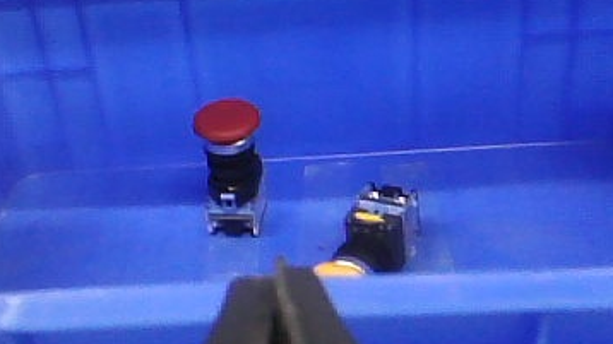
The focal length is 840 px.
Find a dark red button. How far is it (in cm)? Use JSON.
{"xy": [226, 120], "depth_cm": 46.0}
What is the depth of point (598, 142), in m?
0.529
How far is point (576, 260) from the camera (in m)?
0.438
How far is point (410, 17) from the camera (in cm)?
49.7
